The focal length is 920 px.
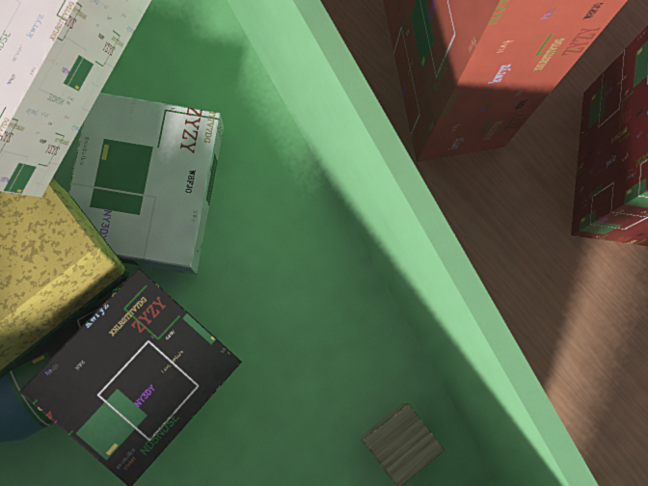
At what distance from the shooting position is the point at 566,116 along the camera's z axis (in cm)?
55.8

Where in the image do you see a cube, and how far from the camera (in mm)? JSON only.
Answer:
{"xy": [401, 444], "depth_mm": 489}

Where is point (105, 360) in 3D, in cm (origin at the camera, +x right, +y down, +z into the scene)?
(-10.3, 5.6, 44.3)

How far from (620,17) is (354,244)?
0.22 metres

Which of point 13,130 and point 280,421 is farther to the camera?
point 280,421

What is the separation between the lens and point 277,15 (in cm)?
43.4

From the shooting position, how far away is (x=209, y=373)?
455mm

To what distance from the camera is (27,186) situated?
0.41m

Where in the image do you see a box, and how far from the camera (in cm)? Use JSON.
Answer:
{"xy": [148, 178], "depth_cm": 51.0}

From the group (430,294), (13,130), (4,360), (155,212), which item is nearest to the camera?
(13,130)

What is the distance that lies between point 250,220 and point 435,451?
16.8cm

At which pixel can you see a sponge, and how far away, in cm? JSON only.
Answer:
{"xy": [17, 283], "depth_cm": 44.4}

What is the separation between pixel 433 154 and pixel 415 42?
7.5 centimetres

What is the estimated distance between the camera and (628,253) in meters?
0.55

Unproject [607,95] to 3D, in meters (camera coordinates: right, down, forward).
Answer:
(0.158, -0.082, 0.509)

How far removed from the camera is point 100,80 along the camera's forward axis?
0.43 m

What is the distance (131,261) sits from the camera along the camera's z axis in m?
0.52

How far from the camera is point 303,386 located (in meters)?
0.52

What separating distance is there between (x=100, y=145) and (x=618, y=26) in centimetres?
32.1

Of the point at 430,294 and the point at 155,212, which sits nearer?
the point at 430,294
